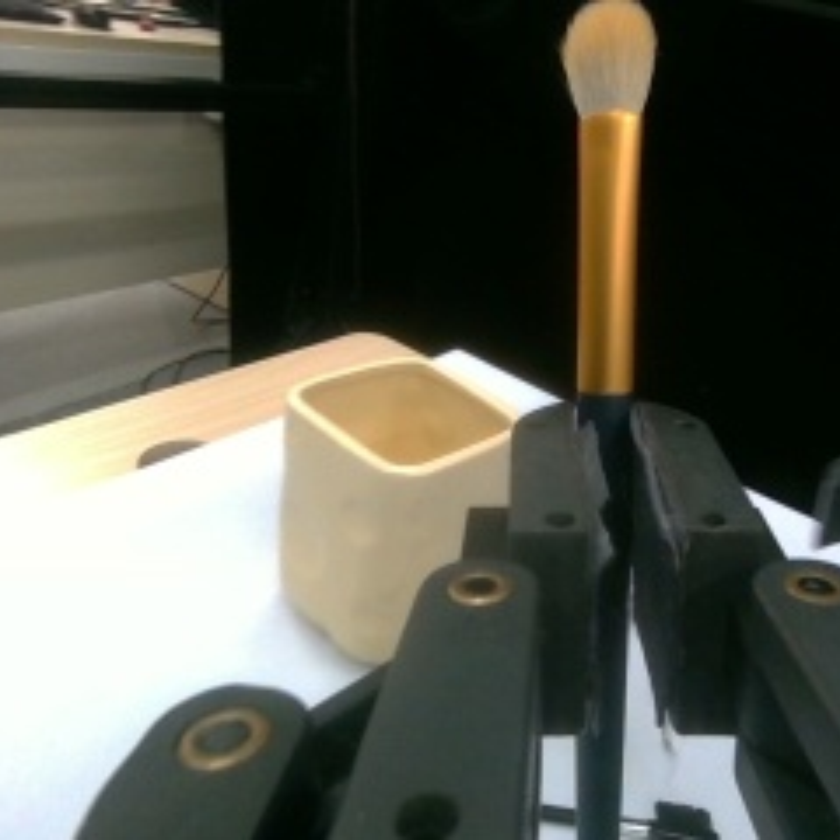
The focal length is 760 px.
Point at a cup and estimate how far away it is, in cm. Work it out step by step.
Pixel: (393, 432)
Edge pixels: (288, 592), (450, 376)
Size in pixels = sqrt((450 - 288)^2 + (592 - 376)^2) = 270 px
Physical size ≈ 12.3 cm
Distance = focal length * physical size / size in pixels = 760 * 12.3 / 270 = 34.6 cm
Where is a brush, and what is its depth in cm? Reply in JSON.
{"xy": [607, 36], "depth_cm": 8.8}
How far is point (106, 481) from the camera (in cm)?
44.4
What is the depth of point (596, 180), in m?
0.093
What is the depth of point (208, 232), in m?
1.700
